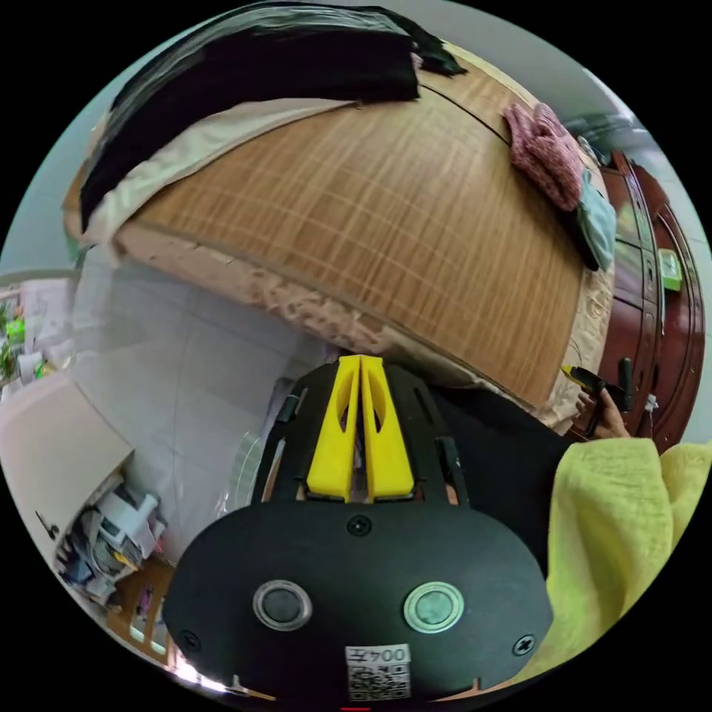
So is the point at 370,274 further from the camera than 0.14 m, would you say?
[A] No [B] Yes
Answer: B
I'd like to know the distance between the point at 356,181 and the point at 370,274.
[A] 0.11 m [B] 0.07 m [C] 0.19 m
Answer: C
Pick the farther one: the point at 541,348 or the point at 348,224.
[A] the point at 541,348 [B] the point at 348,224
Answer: A
